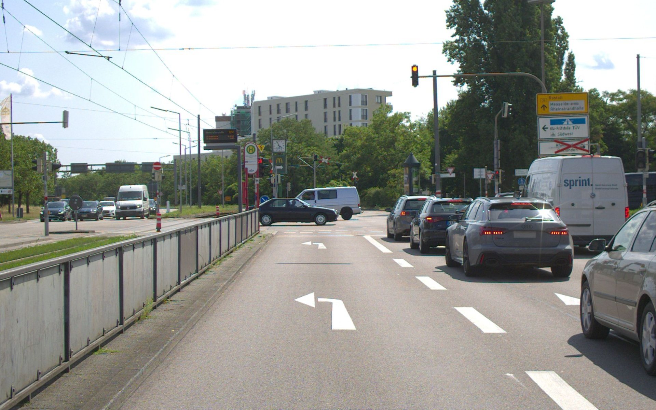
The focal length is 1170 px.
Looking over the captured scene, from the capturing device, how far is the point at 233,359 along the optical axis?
34.7 feet

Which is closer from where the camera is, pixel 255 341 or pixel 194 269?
pixel 255 341

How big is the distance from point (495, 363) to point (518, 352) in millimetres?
717

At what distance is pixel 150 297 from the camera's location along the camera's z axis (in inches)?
521

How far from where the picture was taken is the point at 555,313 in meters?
14.7

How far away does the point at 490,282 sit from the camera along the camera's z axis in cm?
1964

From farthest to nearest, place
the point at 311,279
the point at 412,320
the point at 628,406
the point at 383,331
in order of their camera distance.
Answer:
the point at 311,279
the point at 412,320
the point at 383,331
the point at 628,406

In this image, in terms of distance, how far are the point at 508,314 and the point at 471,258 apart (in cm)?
804

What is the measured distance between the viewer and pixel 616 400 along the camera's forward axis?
28.5 feet

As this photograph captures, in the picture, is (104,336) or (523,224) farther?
(523,224)

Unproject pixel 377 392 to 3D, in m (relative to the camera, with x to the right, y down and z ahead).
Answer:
(0.40, 1.47, 9.03)

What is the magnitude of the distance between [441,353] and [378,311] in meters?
3.82

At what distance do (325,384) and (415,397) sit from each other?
2.77 feet

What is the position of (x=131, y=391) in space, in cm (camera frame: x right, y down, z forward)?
(-141, 138, 850)

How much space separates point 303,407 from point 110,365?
2069 mm

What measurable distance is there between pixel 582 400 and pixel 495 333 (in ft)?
13.6

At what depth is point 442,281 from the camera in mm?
19822

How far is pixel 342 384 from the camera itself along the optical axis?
932 cm

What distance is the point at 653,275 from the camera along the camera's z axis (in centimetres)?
987

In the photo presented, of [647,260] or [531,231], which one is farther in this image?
[531,231]

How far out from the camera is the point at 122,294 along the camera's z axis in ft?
37.1

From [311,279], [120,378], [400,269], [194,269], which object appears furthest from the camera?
[400,269]

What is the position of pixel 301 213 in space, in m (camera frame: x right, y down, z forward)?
(-1.21, 0.63, 57.16)
